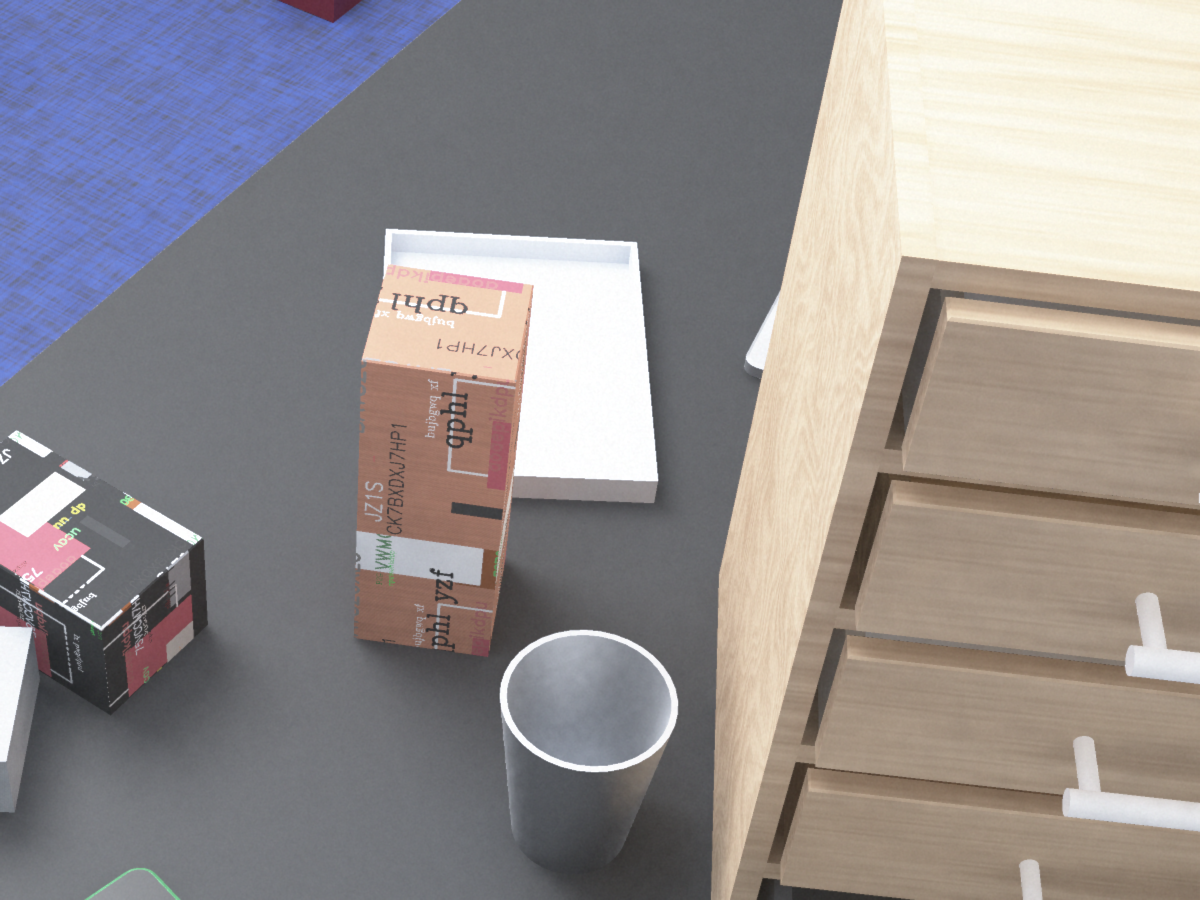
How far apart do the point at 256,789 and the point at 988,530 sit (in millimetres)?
442

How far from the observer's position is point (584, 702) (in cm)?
99.3

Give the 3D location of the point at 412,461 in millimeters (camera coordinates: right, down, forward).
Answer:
(-90, 6, 982)

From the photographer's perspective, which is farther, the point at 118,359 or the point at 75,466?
the point at 118,359

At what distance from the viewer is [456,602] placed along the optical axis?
1050mm

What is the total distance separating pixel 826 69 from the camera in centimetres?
150.9

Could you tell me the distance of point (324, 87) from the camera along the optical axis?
8.993ft

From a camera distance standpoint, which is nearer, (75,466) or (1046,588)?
(1046,588)

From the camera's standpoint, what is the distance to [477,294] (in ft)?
3.214

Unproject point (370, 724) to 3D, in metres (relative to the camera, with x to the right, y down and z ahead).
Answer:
(-0.117, 0.140, 1.040)

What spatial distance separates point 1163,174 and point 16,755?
0.603 m

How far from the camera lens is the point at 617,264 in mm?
1318

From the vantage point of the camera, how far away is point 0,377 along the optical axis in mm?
2285

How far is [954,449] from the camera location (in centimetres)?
69.2

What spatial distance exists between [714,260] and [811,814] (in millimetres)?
566

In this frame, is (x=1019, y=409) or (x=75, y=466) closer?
(x=1019, y=409)

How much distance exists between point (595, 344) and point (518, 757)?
391 mm
